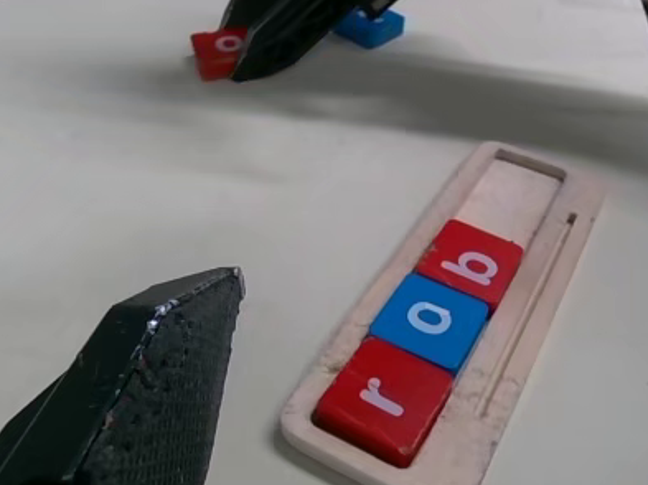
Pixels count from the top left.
Operator: If this photo were rotated 180 degrees, which would then sit nearer the top edge, the blue block at (432,320) or the red block at (385,400)?
(1) the blue block (2) the red block
Robot: (2) the red block
Operator: If the image is revealed gradually from the bottom up, which of the blue block at (432,320) or the red block at (385,400) appears first?
(1) the red block (2) the blue block
Robot: (1) the red block
